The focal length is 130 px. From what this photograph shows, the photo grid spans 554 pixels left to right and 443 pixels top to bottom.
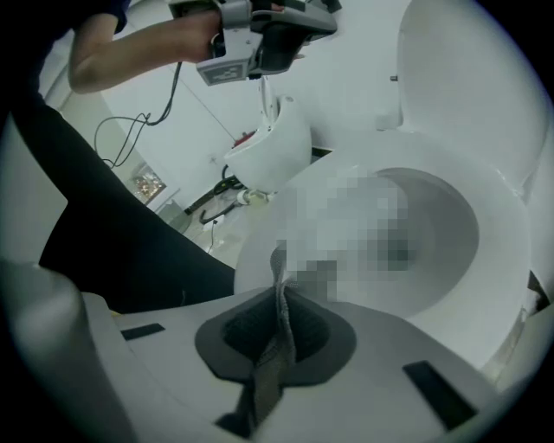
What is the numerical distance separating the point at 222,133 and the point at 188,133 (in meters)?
0.375

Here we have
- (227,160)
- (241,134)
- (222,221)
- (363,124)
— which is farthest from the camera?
(241,134)

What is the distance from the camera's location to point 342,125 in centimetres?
75.2

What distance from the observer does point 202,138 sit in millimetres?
1175

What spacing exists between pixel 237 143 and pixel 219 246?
3.272 feet

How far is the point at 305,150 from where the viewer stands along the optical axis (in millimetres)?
878

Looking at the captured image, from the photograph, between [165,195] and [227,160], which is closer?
[227,160]

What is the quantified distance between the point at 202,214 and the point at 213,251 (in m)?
0.687

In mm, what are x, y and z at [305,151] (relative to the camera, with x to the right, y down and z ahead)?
(184, -519, 883)

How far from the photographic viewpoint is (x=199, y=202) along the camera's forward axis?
4.907ft

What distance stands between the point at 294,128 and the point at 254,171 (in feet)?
1.308

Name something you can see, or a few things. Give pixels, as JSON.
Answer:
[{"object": "thin grey cloth", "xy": [275, 346]}]

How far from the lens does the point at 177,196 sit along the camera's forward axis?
139.4 centimetres

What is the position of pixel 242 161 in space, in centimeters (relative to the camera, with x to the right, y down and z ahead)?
(-24.8, -41.1, 81.4)

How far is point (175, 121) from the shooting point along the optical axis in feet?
3.145

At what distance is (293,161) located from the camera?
0.898 meters

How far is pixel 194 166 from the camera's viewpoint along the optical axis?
1.302 meters

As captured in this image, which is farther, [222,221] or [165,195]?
[165,195]
